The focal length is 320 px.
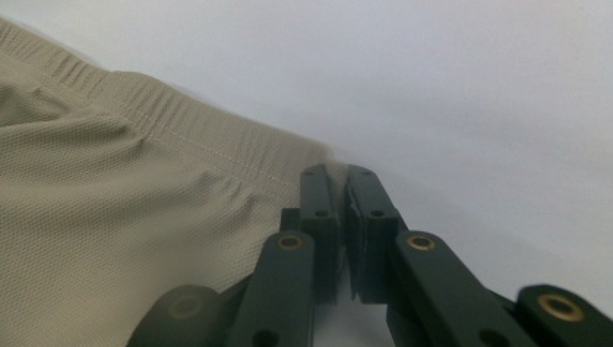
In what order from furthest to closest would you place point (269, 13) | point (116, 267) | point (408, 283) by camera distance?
point (269, 13) → point (116, 267) → point (408, 283)

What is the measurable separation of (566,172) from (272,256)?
119mm

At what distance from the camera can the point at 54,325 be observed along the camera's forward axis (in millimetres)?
94

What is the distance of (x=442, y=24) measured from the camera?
167mm

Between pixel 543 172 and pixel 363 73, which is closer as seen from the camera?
pixel 543 172

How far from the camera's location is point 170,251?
0.102 meters

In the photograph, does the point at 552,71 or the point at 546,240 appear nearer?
the point at 546,240

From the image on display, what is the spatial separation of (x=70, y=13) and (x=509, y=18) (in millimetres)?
257

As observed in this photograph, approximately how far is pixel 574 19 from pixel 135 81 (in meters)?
0.224

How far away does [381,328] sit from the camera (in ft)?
0.307

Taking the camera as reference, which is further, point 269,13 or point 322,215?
point 269,13

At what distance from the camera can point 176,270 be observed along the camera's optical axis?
9.8 cm

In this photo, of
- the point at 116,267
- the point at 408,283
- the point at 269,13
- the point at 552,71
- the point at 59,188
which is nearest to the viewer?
the point at 408,283

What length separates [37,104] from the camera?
0.529ft

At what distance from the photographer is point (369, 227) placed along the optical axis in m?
0.075

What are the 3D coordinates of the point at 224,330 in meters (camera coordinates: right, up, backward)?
(-0.014, -0.027, -0.054)

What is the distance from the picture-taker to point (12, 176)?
129 millimetres

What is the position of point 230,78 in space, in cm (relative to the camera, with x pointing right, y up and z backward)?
(-3.8, 4.7, -15.8)

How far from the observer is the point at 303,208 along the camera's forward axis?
0.080 meters

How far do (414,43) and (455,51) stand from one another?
0.020 meters

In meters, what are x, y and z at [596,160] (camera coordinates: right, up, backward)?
(0.110, 0.005, -0.120)

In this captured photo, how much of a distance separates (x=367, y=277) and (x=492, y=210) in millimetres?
64

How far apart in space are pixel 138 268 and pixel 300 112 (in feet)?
0.289
